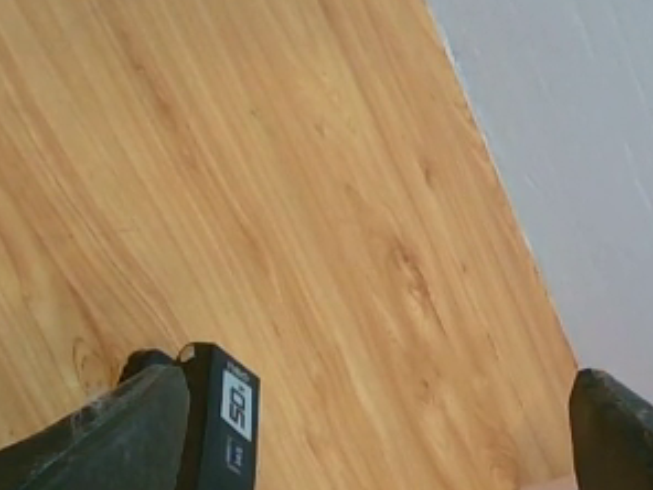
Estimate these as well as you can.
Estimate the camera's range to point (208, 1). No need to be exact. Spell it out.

Thirty-seven centimetres.

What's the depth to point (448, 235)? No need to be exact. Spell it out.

Forty-eight centimetres.

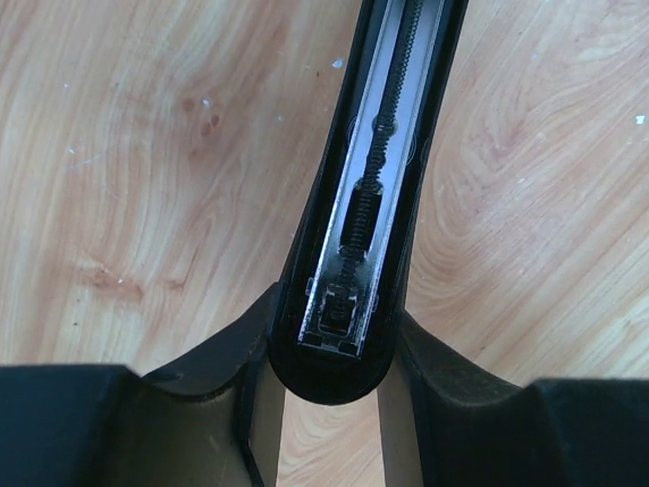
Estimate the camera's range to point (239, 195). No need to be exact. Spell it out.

Eighteen centimetres.

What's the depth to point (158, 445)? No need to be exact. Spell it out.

Five centimetres.

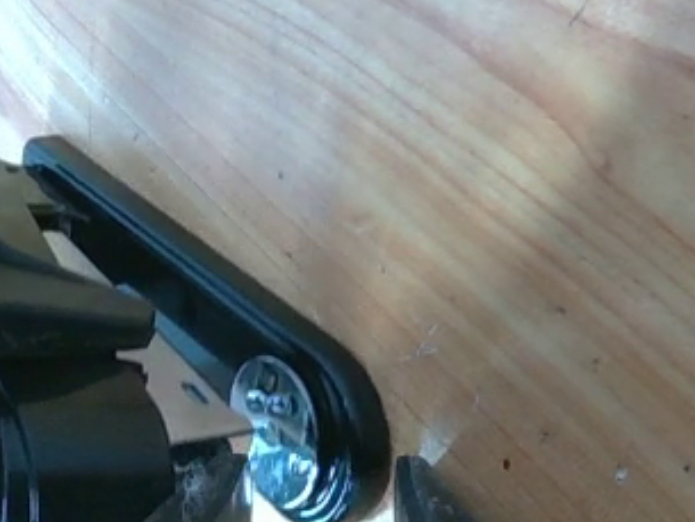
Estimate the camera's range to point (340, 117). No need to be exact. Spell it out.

Sixteen centimetres.

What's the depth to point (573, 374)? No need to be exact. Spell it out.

Twelve centimetres.

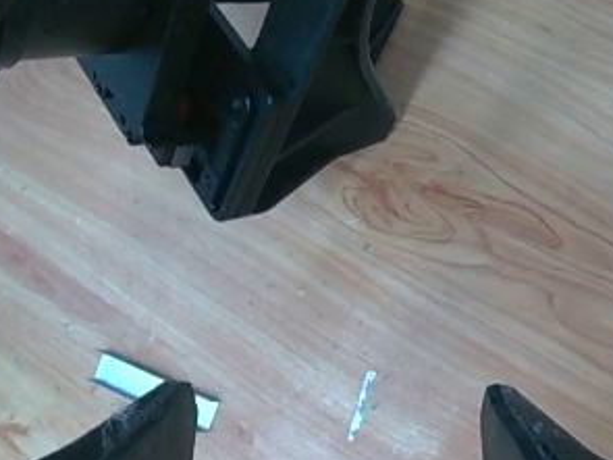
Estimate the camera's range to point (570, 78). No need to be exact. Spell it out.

Twenty-eight centimetres.

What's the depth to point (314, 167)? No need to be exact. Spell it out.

Twenty-seven centimetres.

